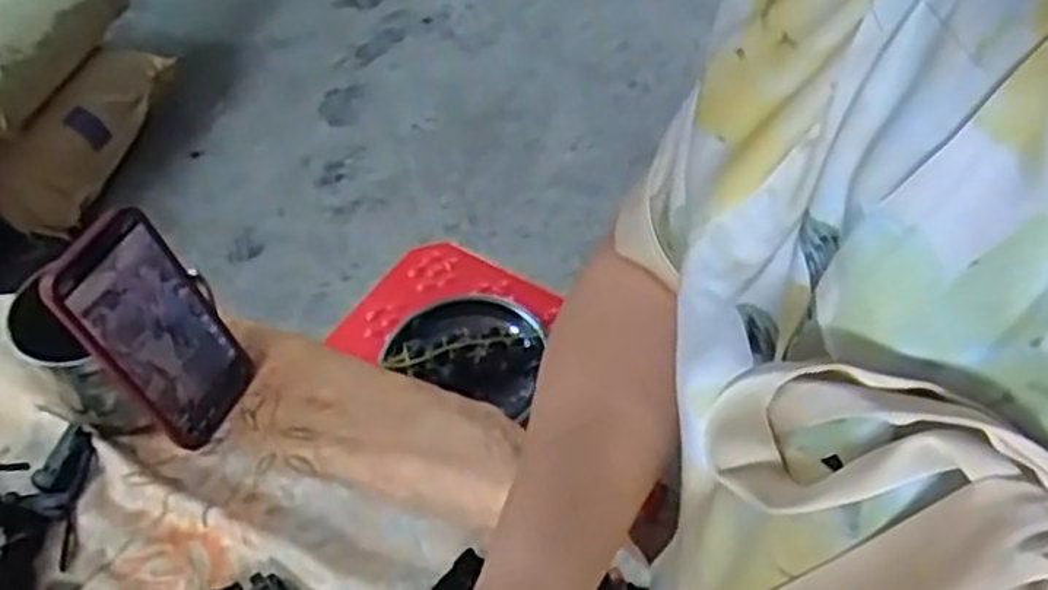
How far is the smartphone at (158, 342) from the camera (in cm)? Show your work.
Opposite edges: (75, 240), (230, 411)
Actual size across the view ≈ 14.4 cm
Apparent size = √((230 − 75)² + (411 − 240)²) = 231 px
Focal length ≈ 930 px
Depth = focal length × actual size ÷ apparent size = 930 × 14.4 ÷ 231 = 58.0 cm
